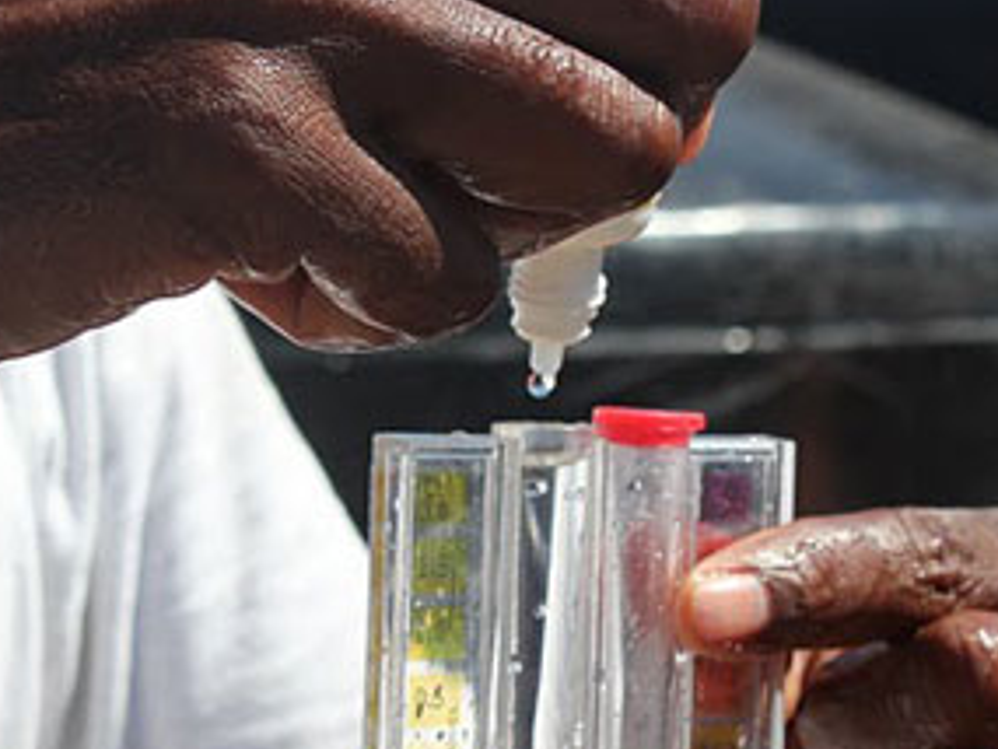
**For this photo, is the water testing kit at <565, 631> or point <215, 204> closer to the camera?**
point <215, 204>

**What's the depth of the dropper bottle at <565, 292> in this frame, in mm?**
Close to 738 mm.

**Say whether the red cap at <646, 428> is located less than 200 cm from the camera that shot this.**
Yes.

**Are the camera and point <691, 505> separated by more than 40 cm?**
Yes.

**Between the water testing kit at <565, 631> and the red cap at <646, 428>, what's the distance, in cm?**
It's about 4.1 cm.

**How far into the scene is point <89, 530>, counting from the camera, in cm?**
Somewhere near 91.7 cm.

